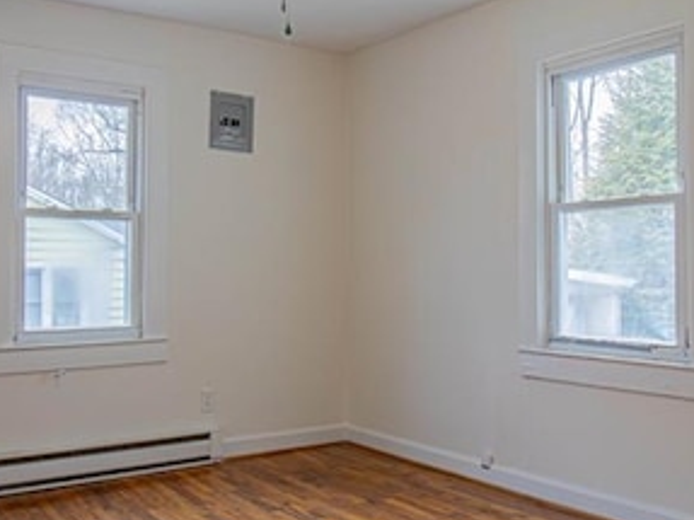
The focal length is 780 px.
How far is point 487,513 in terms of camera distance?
377cm

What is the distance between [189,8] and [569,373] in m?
2.79

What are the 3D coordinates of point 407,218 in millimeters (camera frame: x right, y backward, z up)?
(356, -4840, 252)

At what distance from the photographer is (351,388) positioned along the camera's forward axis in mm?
5266

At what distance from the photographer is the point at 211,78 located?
4716mm

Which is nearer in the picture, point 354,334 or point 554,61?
point 554,61

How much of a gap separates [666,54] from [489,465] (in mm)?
2215

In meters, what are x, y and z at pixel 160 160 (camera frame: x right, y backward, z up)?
(-1.09, -4.46, 0.58)

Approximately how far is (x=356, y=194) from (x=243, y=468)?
1.93m

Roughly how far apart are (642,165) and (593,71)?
1.82ft

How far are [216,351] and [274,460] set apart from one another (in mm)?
748

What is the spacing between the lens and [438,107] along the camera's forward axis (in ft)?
15.1

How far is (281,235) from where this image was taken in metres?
5.01

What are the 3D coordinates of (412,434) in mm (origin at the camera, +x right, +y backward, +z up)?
(381, -4767, -1054)

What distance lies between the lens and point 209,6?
14.0 ft

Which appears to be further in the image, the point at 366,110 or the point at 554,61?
the point at 366,110

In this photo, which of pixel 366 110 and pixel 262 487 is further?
pixel 366 110

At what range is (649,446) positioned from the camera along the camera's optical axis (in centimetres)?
355

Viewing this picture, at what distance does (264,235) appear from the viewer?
16.2 feet

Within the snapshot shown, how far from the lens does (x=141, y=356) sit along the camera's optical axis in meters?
4.36

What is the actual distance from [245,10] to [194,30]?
432 mm
